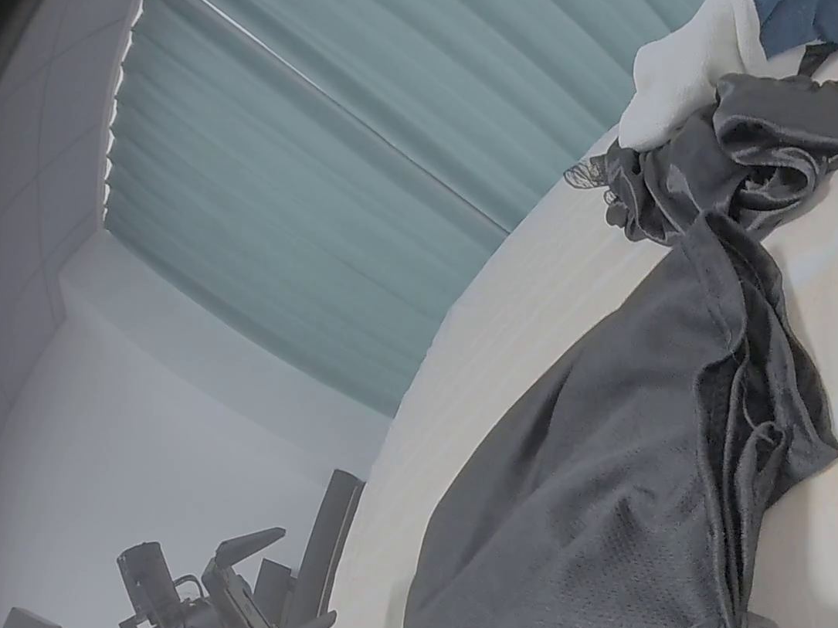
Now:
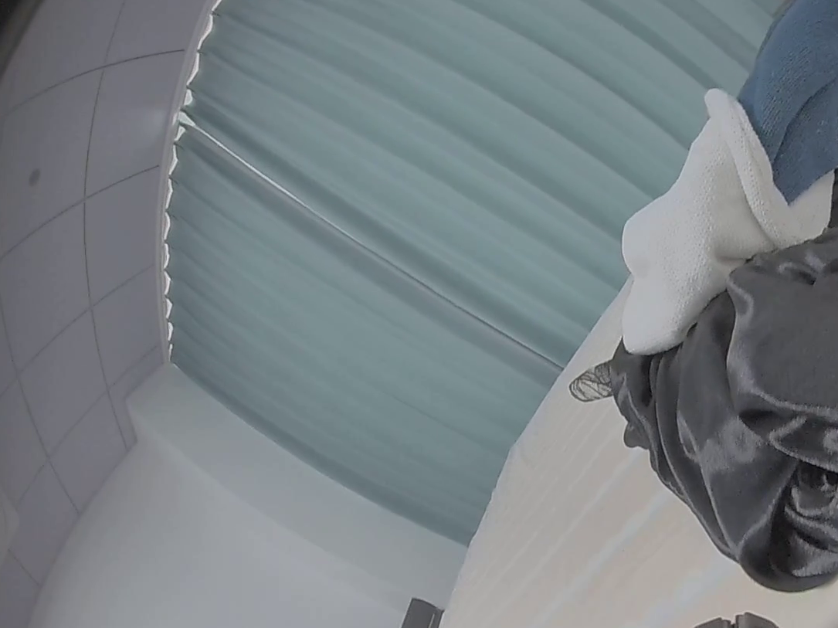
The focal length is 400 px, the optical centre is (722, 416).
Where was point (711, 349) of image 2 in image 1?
[700, 125]
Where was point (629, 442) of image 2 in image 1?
[612, 219]
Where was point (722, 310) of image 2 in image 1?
[708, 109]
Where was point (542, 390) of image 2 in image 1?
[487, 256]
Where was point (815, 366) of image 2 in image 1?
[770, 111]
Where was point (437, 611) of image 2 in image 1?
[359, 483]
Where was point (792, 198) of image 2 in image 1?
[770, 55]
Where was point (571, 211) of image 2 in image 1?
[544, 75]
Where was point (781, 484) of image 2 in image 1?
[739, 178]
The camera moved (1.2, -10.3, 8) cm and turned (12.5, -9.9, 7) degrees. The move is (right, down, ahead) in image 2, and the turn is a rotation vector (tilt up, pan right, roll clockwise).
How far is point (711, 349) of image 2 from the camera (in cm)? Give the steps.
In image 1: (700, 125)
Lens distortion: too large to triangulate
Depth ≈ 17.5 cm
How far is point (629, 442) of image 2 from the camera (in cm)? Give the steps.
In image 1: (612, 219)
Lens distortion: too large to triangulate
Depth ≈ 27.2 cm
